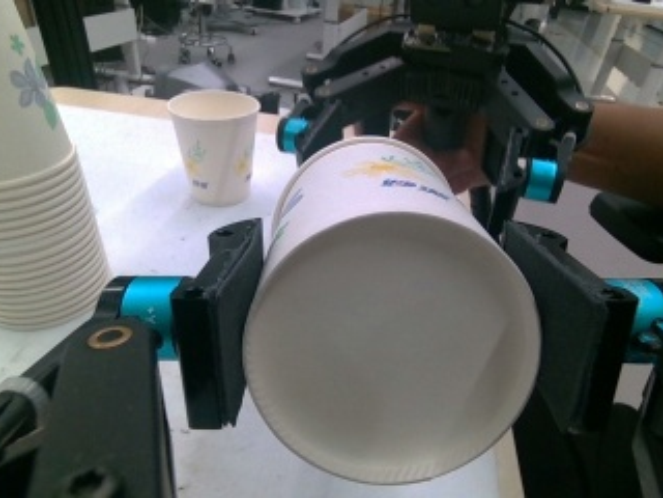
Question: Who's farther from the camera here, the spot at pixel 253,30 or the spot at pixel 454,285?
Answer: the spot at pixel 253,30

Question: Distance of the spot at pixel 311,104 from camera < 40cm?
Answer: yes

Question: Checking: how far is the spot at pixel 311,104 from the spot at pixel 199,181?
Answer: They're about 20.3cm apart.

Question: So is the spot at pixel 199,181 further from the camera than 30cm, would you say?
Answer: yes

Question: What is the distance between the camera and the spot at pixel 110,237?
Answer: Depth: 34.6cm.

Question: Give me the range from the camera to the spot at pixel 77,306.
Answer: 27.5cm from the camera.

